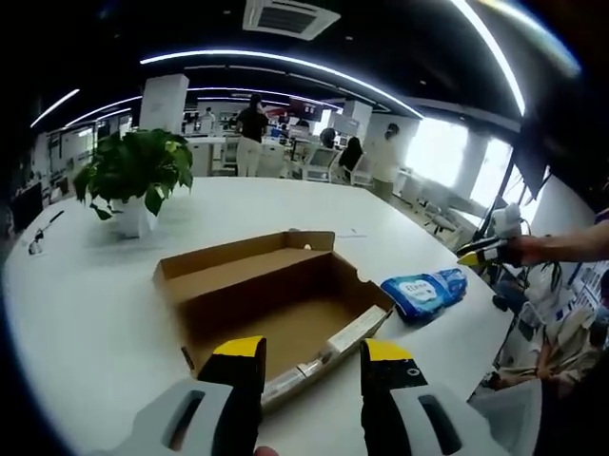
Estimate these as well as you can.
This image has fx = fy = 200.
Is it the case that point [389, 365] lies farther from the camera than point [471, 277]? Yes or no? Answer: no
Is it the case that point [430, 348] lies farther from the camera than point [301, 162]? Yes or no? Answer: no
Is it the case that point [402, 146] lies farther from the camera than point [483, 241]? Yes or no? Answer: yes
